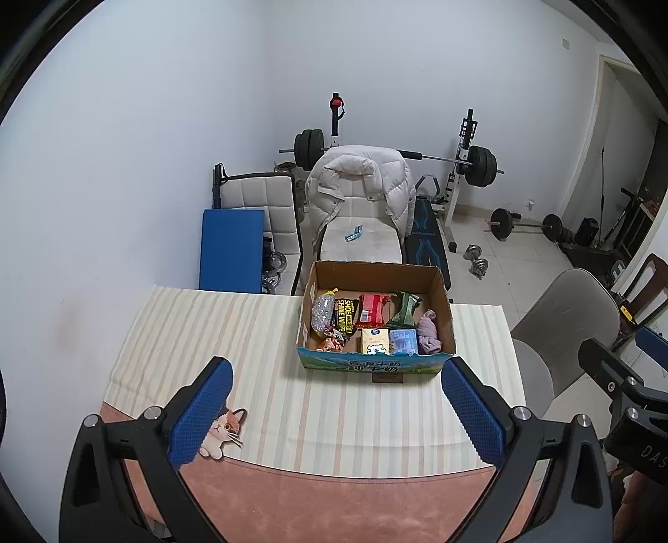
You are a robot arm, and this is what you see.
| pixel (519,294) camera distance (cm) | 159 |
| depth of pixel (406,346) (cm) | 56 |
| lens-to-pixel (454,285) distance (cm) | 165 |
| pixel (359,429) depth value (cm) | 48 |
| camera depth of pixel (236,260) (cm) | 106 |
